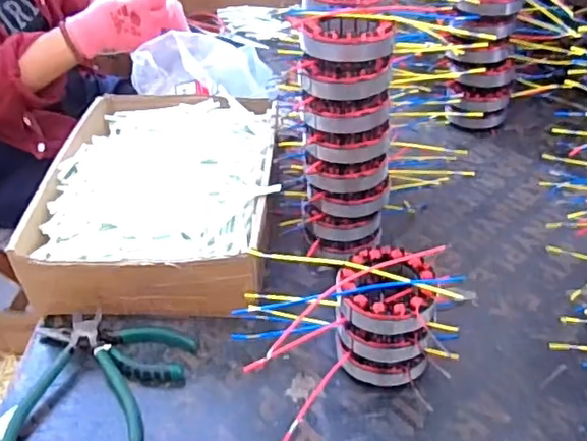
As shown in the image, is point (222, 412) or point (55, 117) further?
point (55, 117)

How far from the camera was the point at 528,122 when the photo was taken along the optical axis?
90.7 cm

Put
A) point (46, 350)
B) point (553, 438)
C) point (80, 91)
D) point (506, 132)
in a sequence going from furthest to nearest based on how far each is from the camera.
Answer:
1. point (80, 91)
2. point (506, 132)
3. point (46, 350)
4. point (553, 438)

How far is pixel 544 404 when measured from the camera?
0.549 metres

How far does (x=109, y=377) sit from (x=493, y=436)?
34.2cm

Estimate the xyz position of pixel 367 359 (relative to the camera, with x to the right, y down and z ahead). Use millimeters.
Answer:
(65, 121, 546)

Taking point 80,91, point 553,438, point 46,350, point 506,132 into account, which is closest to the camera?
point 553,438

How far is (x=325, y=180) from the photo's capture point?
24.95 inches

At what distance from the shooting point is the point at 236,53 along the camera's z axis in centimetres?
82.9

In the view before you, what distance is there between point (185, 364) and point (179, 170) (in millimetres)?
225

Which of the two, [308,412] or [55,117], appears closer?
[308,412]

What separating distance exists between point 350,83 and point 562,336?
1.044ft

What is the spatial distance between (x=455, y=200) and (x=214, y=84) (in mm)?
353

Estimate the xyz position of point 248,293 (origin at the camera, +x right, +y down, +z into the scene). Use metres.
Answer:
(-0.044, 0.072, 0.612)

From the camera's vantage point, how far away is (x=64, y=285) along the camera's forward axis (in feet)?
2.028

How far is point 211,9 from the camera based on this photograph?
1.225 metres

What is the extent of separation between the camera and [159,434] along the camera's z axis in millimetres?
540

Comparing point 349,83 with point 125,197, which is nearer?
point 349,83

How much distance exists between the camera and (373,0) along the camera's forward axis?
1.996 ft

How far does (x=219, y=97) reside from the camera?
2.665 feet

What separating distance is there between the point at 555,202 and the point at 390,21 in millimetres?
341

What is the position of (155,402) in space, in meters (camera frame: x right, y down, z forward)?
(-0.125, 0.164, 0.566)

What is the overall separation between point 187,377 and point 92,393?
87 millimetres
